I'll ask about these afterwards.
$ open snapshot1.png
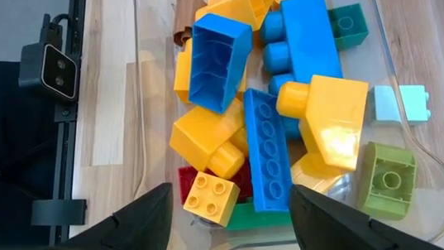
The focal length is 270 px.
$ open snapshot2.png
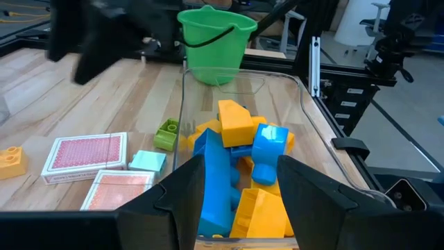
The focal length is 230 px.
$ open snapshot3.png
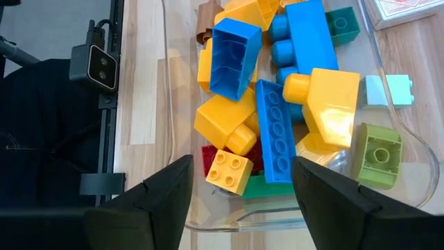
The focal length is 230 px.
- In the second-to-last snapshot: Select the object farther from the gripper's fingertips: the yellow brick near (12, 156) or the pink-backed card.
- The yellow brick
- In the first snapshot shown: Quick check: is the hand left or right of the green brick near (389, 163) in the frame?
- Left
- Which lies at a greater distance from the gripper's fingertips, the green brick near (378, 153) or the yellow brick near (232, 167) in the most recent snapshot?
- The green brick
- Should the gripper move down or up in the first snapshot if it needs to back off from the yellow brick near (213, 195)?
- Up
